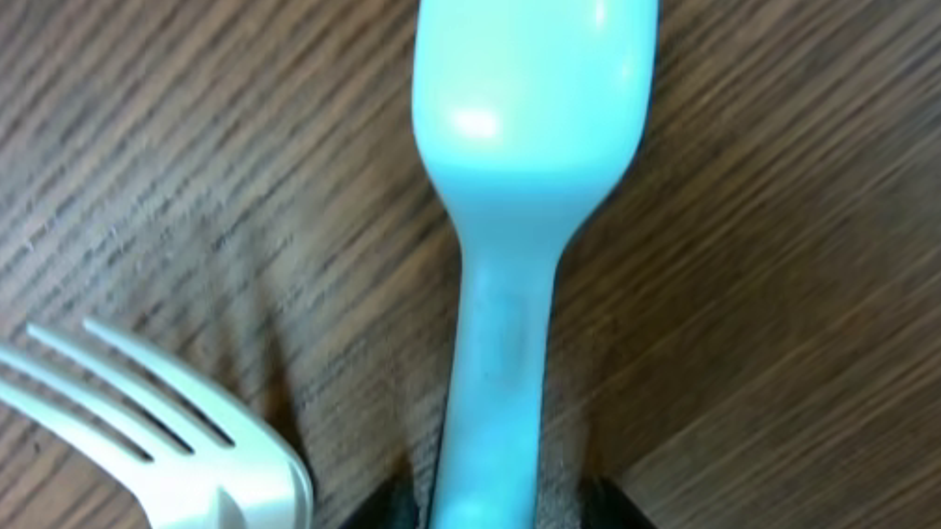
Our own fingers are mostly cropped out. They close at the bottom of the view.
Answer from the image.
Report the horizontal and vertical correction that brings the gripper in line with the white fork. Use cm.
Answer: left: 4.2; up: 0.5
